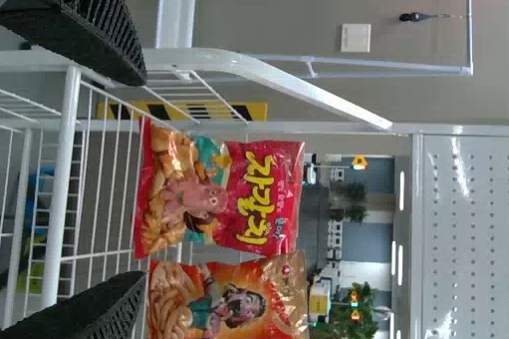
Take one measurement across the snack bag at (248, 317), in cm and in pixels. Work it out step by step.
True size ~ 20.8 cm
Opposite edges: (148, 324), (305, 314)
Apparent size = sqrt((305 - 148)**2 + (324 - 314)**2) = 157 px
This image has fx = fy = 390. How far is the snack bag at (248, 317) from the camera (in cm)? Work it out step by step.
Distance from the camera = focal length * true size / apparent size = 390 * 20.8 / 157 = 51.7 cm
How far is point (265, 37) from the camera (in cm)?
168.6
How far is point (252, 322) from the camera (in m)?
0.511
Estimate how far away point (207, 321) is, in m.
0.507
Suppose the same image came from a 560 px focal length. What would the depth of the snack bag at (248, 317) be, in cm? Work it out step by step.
Distance from the camera = focal length * true size / apparent size = 560 * 20.8 / 157 = 74.2 cm
